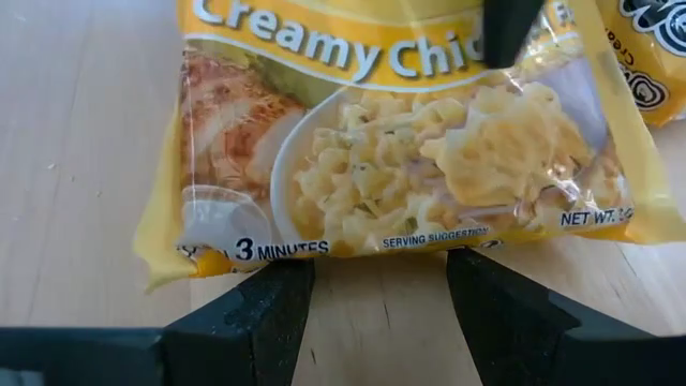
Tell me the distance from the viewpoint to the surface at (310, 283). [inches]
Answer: 4.0 inches
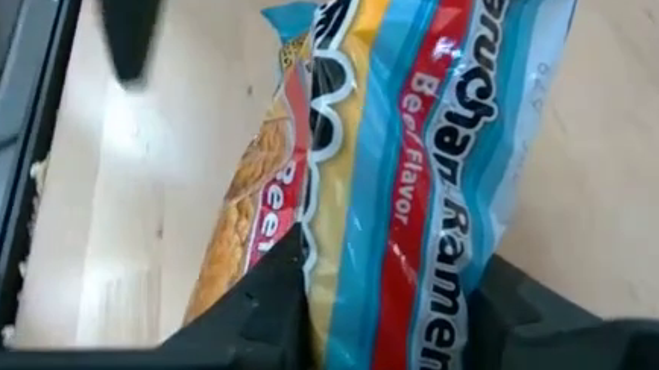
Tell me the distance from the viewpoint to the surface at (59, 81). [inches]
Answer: 12.9 inches
